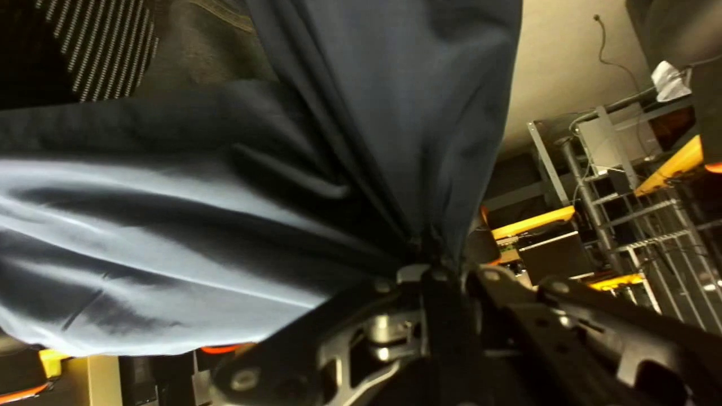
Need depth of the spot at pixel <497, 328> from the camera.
11 cm
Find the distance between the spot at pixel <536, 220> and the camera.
357 cm
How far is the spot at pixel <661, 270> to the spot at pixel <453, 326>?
390 cm
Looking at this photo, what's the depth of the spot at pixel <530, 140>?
381 cm
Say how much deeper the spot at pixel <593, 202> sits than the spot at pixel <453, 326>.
331 cm
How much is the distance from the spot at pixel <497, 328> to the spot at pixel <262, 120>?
12 cm
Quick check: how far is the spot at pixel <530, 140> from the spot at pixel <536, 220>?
77 cm
